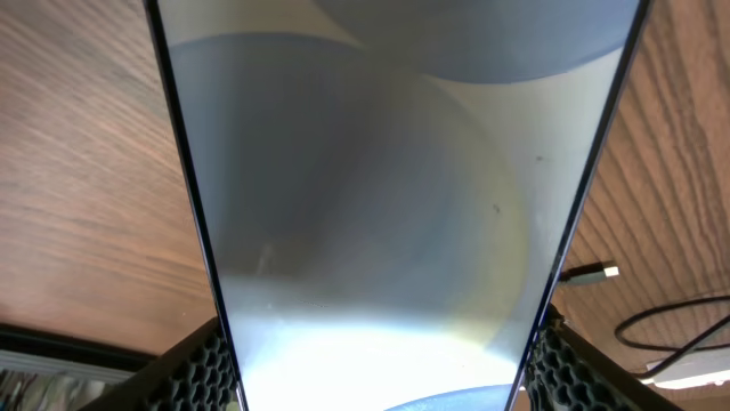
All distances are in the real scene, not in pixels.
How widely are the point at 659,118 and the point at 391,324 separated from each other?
12.9cm

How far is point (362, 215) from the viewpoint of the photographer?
76mm

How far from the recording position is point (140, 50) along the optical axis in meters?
0.111

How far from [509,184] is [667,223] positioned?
179 mm

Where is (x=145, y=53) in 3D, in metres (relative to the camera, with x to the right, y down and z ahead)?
(-0.067, -0.046, 0.111)

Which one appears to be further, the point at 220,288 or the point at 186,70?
the point at 220,288

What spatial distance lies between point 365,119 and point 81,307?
1.006 ft

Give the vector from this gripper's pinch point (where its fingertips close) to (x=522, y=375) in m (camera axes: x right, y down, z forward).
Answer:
(0.043, 0.011, 0.003)

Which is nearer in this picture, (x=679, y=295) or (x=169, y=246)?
(x=169, y=246)

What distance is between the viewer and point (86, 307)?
272 millimetres

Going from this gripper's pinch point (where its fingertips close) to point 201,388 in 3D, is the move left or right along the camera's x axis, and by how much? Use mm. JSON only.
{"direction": "left", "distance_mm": 37}

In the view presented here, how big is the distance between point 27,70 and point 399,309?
135 millimetres

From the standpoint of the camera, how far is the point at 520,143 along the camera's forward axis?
0.071 metres

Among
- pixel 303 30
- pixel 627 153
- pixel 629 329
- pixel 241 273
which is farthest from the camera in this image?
pixel 629 329

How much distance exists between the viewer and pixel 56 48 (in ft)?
0.360

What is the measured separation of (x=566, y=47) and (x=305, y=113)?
4.6 centimetres

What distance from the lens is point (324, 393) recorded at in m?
0.099

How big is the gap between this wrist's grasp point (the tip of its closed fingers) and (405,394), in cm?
2.2

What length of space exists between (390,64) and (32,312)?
0.348 metres

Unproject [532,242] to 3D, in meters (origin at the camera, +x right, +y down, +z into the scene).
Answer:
(0.036, 0.008, 0.080)

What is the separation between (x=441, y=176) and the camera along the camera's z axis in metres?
0.073

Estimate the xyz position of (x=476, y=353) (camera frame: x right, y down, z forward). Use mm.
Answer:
(28, 37, 93)

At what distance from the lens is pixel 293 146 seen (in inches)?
2.76

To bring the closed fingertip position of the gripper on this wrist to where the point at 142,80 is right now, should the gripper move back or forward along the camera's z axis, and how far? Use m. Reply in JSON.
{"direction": "forward", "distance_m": 0.024}

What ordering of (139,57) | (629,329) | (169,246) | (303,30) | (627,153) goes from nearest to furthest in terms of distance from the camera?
1. (303,30)
2. (139,57)
3. (627,153)
4. (169,246)
5. (629,329)

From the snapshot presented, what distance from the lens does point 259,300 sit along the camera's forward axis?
0.278ft

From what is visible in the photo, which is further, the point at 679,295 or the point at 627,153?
the point at 679,295
